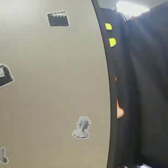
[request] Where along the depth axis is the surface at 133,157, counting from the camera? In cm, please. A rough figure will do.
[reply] 109 centimetres
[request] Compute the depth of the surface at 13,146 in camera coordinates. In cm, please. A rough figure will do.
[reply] 29 centimetres
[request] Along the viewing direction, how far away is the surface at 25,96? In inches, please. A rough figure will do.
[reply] 12 inches
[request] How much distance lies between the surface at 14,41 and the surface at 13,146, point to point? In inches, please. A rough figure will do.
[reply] 9 inches
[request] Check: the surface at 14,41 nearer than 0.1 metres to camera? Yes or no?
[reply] No
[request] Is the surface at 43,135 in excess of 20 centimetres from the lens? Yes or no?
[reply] Yes
